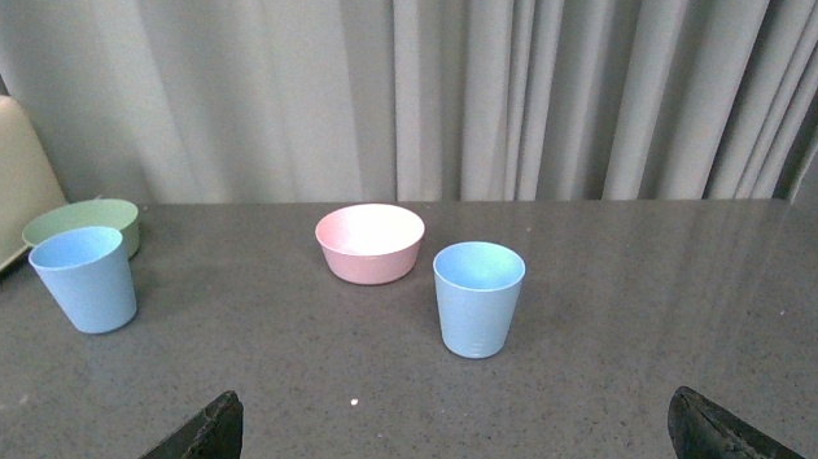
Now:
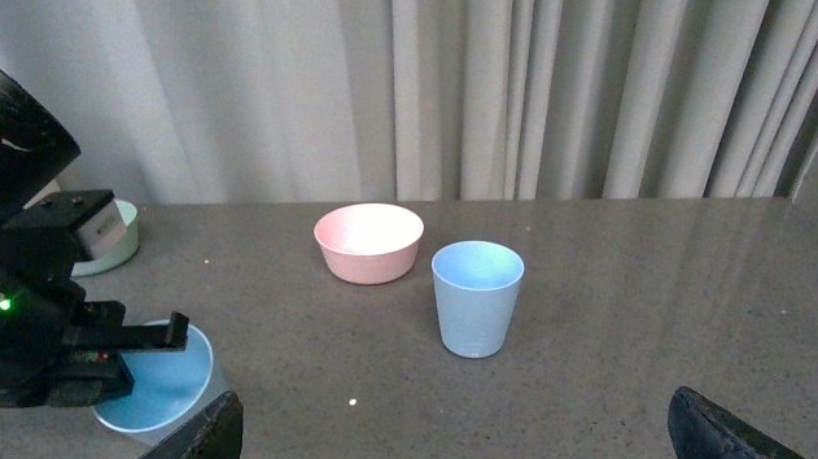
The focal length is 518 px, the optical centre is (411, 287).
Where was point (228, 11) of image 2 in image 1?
[230, 11]
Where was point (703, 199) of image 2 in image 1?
[702, 200]
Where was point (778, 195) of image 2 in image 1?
[777, 196]
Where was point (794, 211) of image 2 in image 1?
[792, 213]
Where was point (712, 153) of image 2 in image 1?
[711, 154]
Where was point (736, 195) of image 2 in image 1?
[736, 196]
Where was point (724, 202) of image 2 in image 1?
[722, 204]
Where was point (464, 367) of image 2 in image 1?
[465, 367]
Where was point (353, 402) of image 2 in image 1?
[354, 402]
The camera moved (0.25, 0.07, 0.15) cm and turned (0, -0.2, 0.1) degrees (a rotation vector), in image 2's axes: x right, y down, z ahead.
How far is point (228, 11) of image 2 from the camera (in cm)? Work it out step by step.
Match in image 1: (230, 11)
Lens distortion: small
Without the rotation = (230, 11) rotated by (0, 0.2, -0.1) degrees = (232, 12)
Disparity in x = 232 - 228 = 4 px, too small to triangulate
Depth by eye ≈ 61.1 cm
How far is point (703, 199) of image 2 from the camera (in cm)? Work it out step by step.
Match in image 1: (702, 200)
Lens distortion: small
Without the rotation = (702, 200) rotated by (0, 0.2, -0.1) degrees = (704, 199)
Disparity in x = 704 - 703 = 1 px, too small to triangulate
Depth by eye ≈ 74.4 cm
